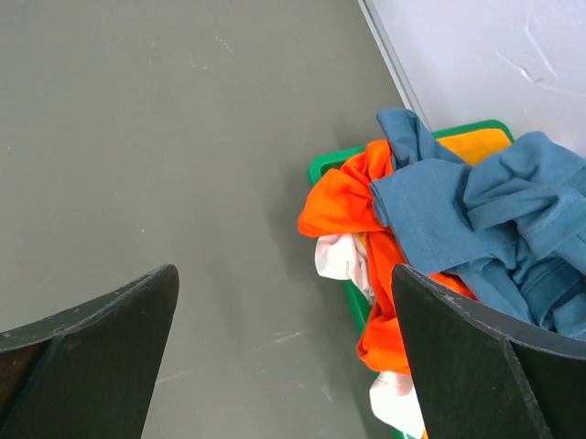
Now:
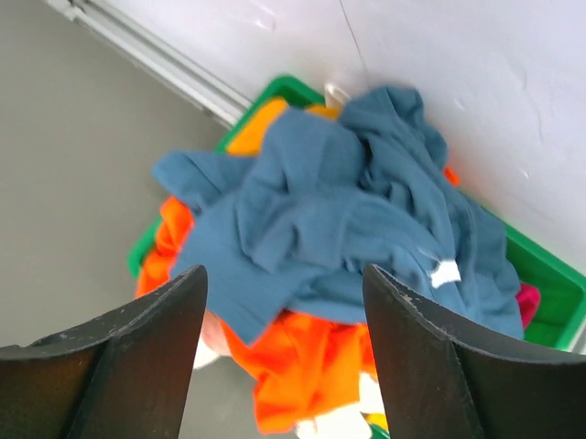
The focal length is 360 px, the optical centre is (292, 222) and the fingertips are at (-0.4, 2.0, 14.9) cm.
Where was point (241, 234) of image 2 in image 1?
[467, 190]
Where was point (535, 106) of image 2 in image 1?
out of view
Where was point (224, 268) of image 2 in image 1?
[434, 205]
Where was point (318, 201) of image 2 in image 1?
[576, 195]
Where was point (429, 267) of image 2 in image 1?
out of view
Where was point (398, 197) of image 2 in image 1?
out of view
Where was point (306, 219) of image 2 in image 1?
[568, 198]
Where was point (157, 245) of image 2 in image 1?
[344, 167]
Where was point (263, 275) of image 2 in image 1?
[466, 229]
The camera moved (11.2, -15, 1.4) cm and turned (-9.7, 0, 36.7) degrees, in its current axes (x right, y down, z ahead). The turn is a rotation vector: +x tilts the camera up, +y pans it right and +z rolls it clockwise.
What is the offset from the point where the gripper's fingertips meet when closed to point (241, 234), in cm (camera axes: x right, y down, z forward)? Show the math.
Match in image 1: (467, 190)
Lens distortion: small
Without the rotation = (467, 190) rotated by (9.7, 0, -36.7) degrees = (400, 26)
Parallax in y = 26 - 234 = -208 px
Pixels from centre = 26 - 222 = -196 px
Depth = (focal length * move down - pixels from centre * move ahead) / parallax = (360 * (-15) - (-196) * 1.4) / (-208) = (-5400 - (-274.4)) / (-208) = -5125.6 / (-208) = 24.6 cm
Right of the camera = (x - centre x) * depth / focal length = (241 - 292) * 24.6 / 360 = -3.5 cm
Down from the camera = (y - centre y) * depth / focal length = (234 - 222) * 24.6 / 360 = 0.8 cm
From the fingertips = (right, down, depth) - fingertips = (-3.5, 0.8, 24.6) - (-0.4, 2.0, 14.9) = (-3.1, -1.2, 9.7) cm
Is that point where the fingertips would close? no
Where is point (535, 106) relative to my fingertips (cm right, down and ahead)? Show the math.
Match in image 1: out of view, so can't triangulate
Estimated depth: about 21.4 cm
Right of the camera: about 14.6 cm
Down from the camera: about -7.0 cm
From the fingertips = (right, down, depth) - fingertips = (14.6, -7.0, 21.4) - (-0.4, 2.0, 14.9) = (15.0, -9.0, 6.5) cm
Is that point where the fingertips would close? no
